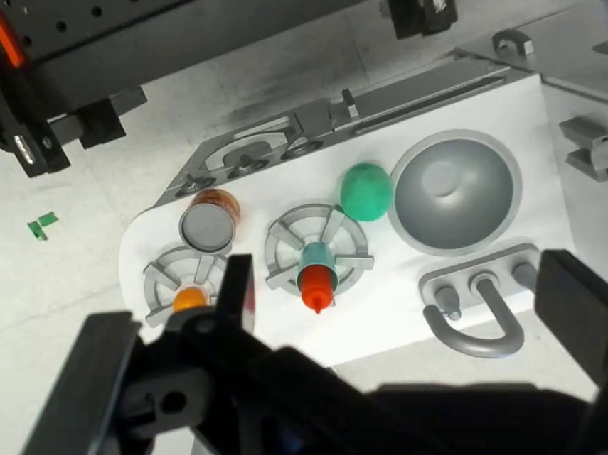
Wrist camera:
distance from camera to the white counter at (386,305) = 27.7 inches
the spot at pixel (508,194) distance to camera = 24.8 inches
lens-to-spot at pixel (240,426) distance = 3.9 inches
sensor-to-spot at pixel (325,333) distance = 28.5 inches
